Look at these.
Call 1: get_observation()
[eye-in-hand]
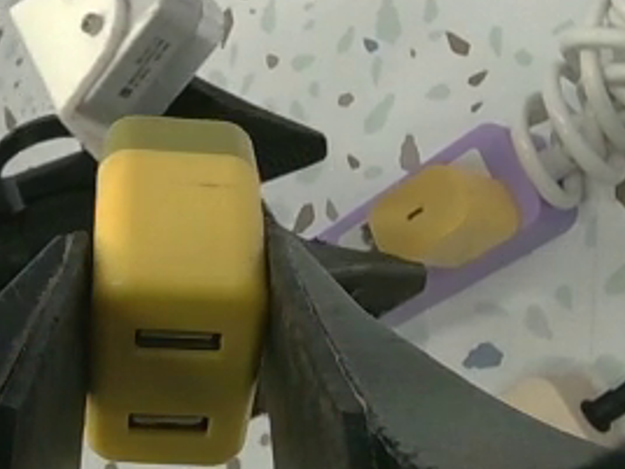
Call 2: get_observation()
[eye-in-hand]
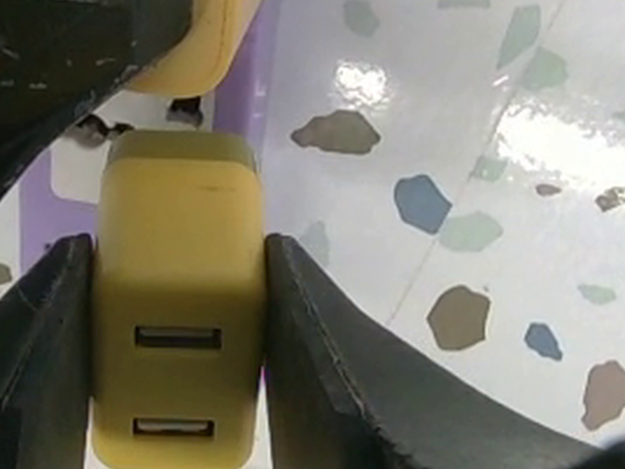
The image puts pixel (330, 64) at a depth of 20.6cm.
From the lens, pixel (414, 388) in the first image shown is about 8.8cm away.
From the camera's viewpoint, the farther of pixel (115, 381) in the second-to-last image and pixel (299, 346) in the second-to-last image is pixel (115, 381) in the second-to-last image.
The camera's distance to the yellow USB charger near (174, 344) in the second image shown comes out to 13.0cm.
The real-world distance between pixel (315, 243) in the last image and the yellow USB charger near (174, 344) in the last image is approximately 10.2cm.
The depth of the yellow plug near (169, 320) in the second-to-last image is 13.3cm.
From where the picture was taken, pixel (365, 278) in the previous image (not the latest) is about 32.4cm away.
